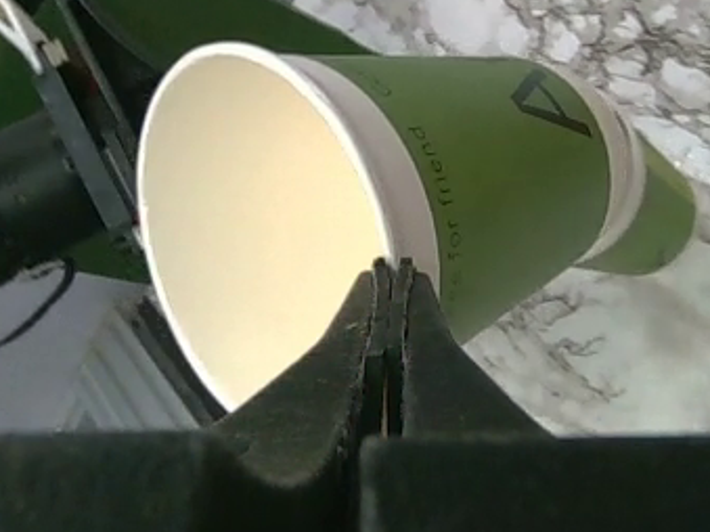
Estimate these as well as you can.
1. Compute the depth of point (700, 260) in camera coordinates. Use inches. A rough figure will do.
Approx. 17 in
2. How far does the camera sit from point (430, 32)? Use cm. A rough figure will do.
Approx. 60 cm
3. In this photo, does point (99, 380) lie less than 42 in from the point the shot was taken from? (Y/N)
Y
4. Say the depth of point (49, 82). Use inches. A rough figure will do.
Approx. 13 in
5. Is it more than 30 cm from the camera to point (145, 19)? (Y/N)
Y
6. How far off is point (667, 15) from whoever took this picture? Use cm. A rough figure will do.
Approx. 46 cm
